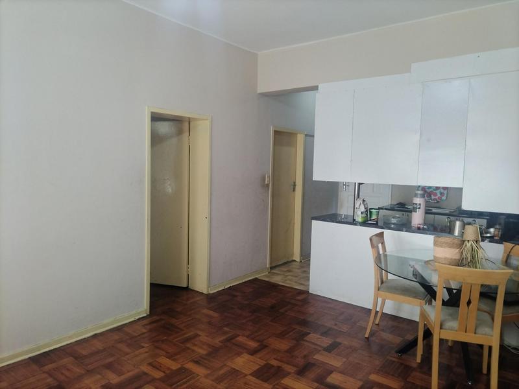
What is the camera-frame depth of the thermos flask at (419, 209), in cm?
419.1
